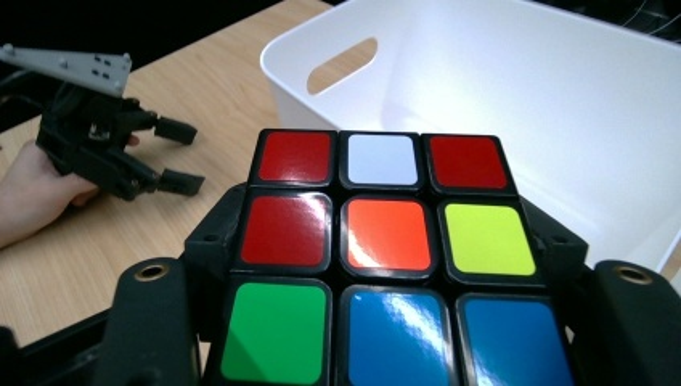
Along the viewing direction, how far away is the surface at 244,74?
Approximately 0.481 meters.
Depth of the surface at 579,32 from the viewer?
Roughly 0.233 meters from the viewpoint.
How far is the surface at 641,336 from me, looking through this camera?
Depth: 0.053 meters.
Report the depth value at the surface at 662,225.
Close to 0.235 meters.
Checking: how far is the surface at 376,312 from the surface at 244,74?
Best guess: 0.479 meters.
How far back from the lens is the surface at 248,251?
I'd say 0.067 meters.
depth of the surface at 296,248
It's roughly 0.068 meters from the lens.
